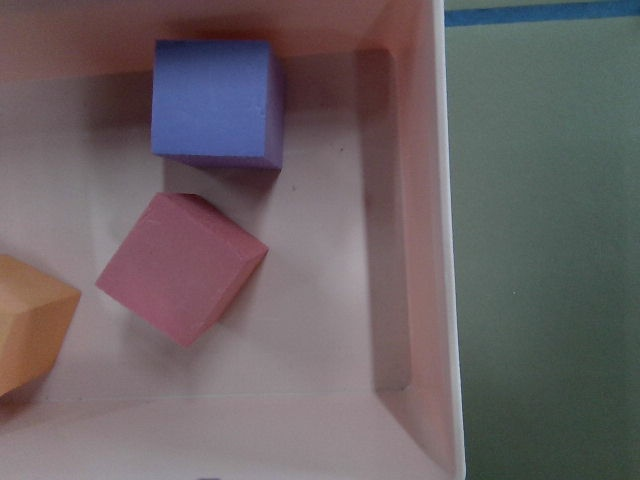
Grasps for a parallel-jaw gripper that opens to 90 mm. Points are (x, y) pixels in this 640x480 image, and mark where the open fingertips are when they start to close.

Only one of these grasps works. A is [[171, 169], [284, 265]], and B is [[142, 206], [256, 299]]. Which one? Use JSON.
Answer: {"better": "B", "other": "blocked"}

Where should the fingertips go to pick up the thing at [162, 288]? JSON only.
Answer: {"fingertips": [[134, 218], [246, 315]]}

